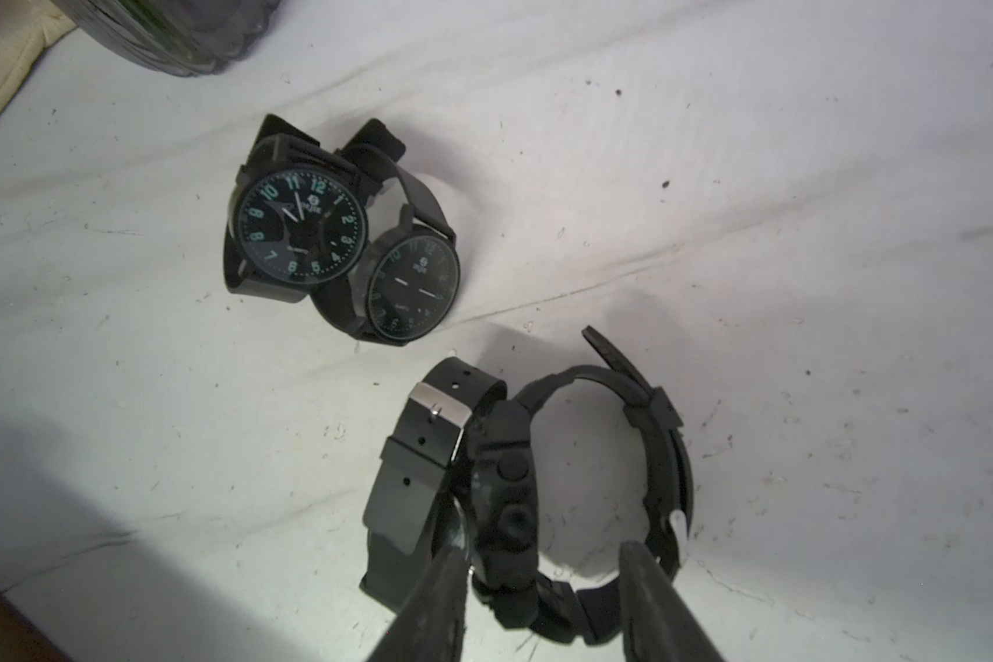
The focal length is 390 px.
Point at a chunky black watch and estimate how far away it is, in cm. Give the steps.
Position in the image: (298, 251)
Opposite edges: (318, 310), (385, 127)
Apparent size = √((385 − 318)² + (310 − 127)²) = 195 px
Physical size ≈ 7.2 cm
Distance from the camera = focal length × physical size / apparent size = 390 × 7.2 / 195 = 14.4 cm
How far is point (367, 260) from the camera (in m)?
0.123
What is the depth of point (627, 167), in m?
0.158
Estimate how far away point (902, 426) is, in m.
0.128
